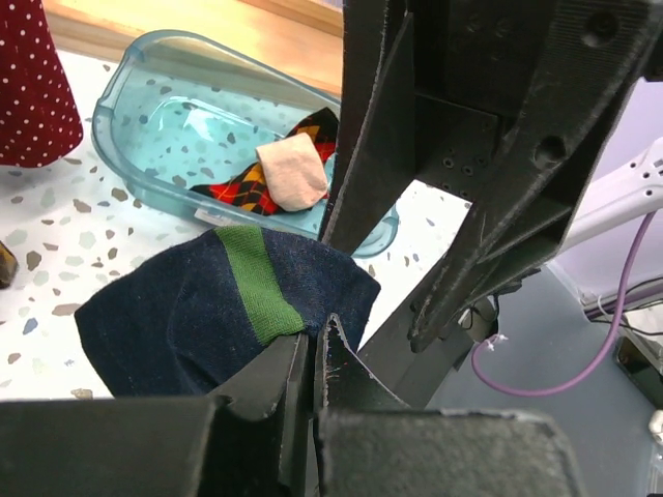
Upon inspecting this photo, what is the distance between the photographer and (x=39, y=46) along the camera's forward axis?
0.305m

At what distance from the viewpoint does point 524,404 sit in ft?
2.025

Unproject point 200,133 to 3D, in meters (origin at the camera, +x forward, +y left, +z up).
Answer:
(0.549, 0.188, 0.162)

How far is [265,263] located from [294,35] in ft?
2.415

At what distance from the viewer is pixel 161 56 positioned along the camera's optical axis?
51.7 centimetres

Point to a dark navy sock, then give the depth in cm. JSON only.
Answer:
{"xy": [196, 321], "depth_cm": 12.8}

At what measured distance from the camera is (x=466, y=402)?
0.564 meters

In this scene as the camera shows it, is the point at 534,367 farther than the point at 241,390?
Yes

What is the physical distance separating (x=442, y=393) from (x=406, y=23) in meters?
0.513

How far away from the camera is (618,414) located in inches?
28.33

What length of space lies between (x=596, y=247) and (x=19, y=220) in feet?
2.929

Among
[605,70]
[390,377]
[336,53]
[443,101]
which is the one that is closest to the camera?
[605,70]

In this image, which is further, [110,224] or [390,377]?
[390,377]

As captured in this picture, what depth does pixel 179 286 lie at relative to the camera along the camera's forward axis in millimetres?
133

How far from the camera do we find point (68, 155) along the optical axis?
0.447 metres

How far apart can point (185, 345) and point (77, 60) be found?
0.541 m

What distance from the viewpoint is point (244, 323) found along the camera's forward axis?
0.120 metres

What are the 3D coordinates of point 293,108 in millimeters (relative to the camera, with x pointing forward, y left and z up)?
(625, 69, 223)
